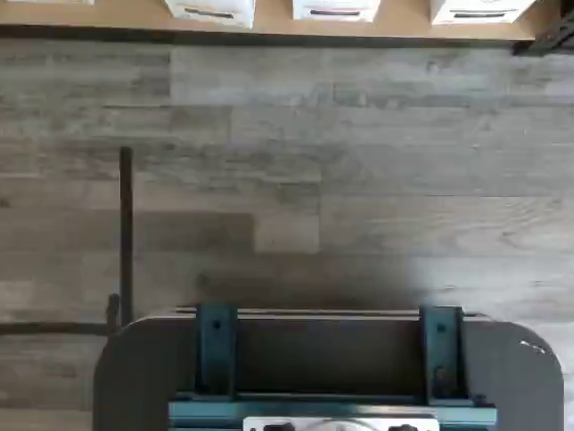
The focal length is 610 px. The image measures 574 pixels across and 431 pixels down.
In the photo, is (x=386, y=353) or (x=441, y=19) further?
(x=441, y=19)

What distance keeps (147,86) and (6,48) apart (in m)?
0.237

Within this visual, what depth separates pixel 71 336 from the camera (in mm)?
989

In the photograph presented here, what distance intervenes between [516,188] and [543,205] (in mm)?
51

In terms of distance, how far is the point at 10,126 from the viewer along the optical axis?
39.51 inches

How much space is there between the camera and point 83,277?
99.3 cm

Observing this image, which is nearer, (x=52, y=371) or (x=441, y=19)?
(x=441, y=19)

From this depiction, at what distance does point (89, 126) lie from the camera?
100.1 cm

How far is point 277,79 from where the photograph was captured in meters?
0.998

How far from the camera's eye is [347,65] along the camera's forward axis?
0.997 metres

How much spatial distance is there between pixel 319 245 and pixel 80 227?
1.276 ft

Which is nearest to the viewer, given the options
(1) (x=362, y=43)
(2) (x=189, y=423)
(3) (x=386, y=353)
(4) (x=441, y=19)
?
(2) (x=189, y=423)

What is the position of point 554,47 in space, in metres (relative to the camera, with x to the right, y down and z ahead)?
(0.411, -0.257, 0.960)

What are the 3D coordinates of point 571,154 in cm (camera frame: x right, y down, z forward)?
(45.0, -9.6, 98.5)

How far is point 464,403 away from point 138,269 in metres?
0.586

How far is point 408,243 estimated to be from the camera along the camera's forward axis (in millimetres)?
983

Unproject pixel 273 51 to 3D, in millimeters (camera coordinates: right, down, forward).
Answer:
(-21, -264, 1001)

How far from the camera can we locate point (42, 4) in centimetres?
93.1

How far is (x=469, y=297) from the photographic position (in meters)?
0.978

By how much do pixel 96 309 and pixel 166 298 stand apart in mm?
115

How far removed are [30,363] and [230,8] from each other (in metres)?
0.634

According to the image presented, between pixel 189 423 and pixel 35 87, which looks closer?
pixel 189 423

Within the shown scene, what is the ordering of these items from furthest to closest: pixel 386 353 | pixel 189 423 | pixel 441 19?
pixel 441 19, pixel 386 353, pixel 189 423
